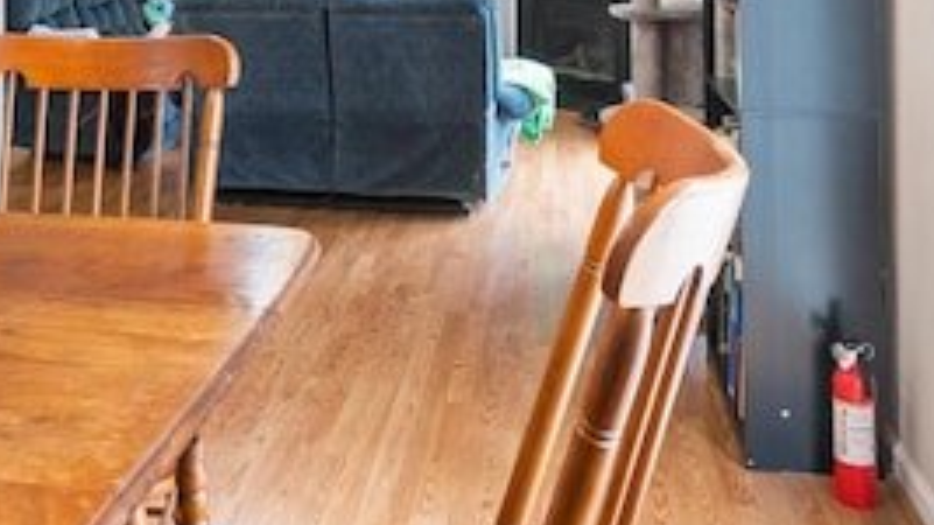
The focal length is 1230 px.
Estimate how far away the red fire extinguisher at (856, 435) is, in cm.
248.4
